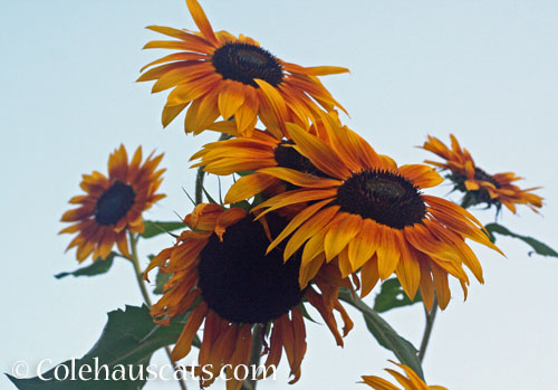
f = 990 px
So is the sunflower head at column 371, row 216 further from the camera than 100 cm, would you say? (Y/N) N
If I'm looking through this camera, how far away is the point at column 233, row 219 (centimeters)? 61.1 cm
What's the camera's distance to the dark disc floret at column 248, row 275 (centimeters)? 62.0 cm
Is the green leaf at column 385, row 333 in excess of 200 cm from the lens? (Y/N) N
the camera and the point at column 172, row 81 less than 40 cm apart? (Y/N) N
